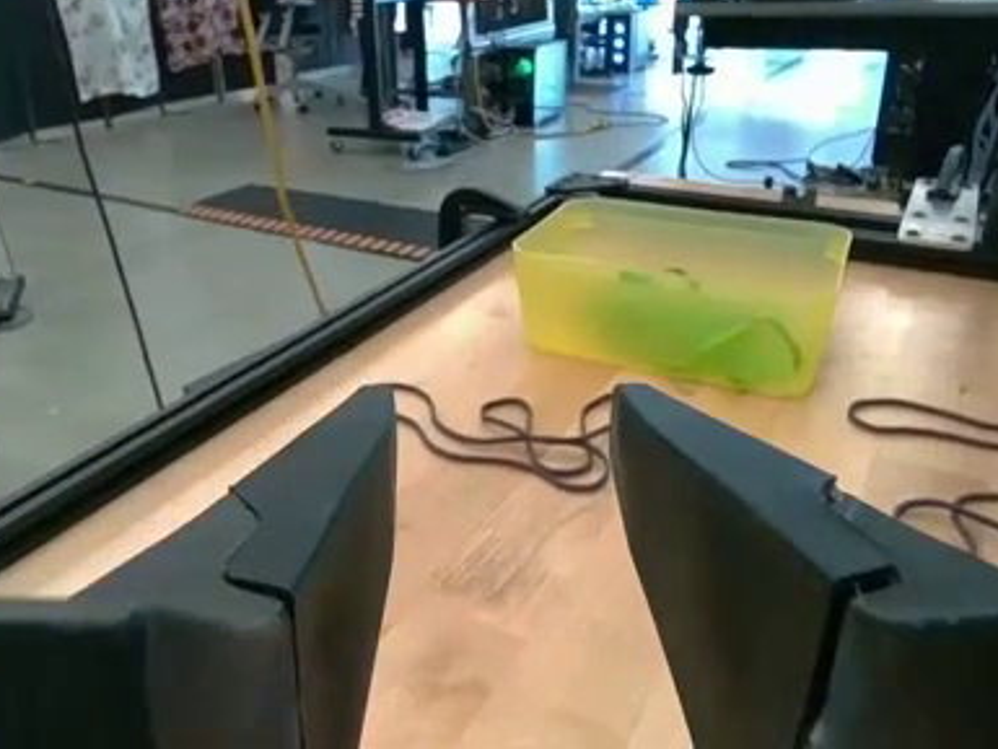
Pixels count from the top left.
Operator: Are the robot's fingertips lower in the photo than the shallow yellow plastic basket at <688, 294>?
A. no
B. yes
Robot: B.
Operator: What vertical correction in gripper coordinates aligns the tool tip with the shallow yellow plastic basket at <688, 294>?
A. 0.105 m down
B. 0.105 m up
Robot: A.
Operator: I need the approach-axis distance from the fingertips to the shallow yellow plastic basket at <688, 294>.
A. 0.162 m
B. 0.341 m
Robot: B.
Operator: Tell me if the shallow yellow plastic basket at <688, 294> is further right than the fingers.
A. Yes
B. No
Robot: A.
